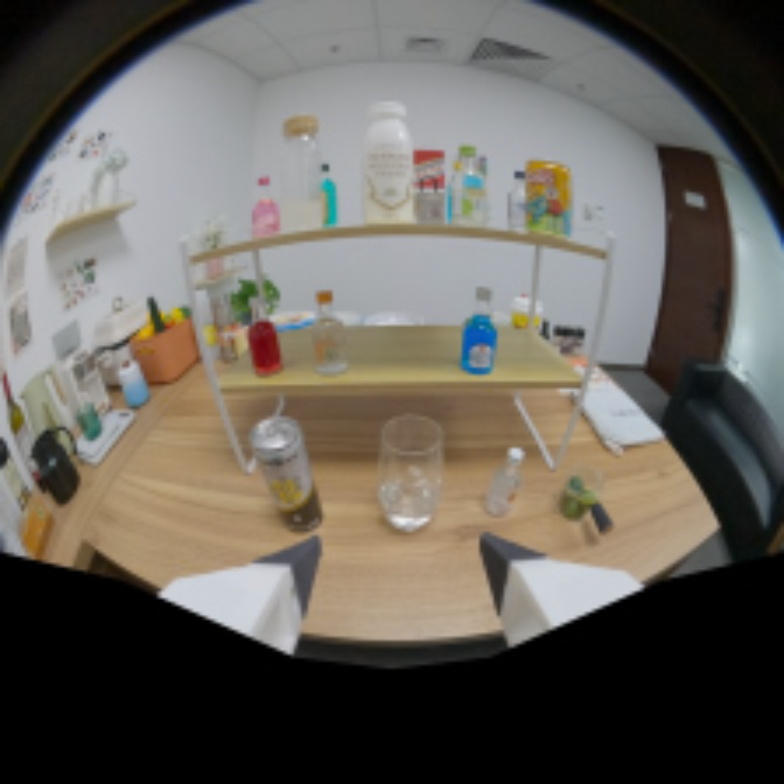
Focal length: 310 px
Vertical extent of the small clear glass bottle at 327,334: 25 cm.
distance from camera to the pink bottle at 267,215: 34 cm.
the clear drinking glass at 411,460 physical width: 6 cm.
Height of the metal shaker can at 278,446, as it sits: 15 cm.
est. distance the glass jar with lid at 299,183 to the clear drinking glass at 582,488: 48 cm.
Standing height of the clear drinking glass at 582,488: 6 cm.
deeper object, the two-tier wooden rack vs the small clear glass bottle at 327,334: The two-tier wooden rack.
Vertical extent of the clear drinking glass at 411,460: 13 cm.
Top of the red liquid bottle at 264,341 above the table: 25 cm.
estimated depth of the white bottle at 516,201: 33 cm.
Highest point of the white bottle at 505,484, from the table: 10 cm.
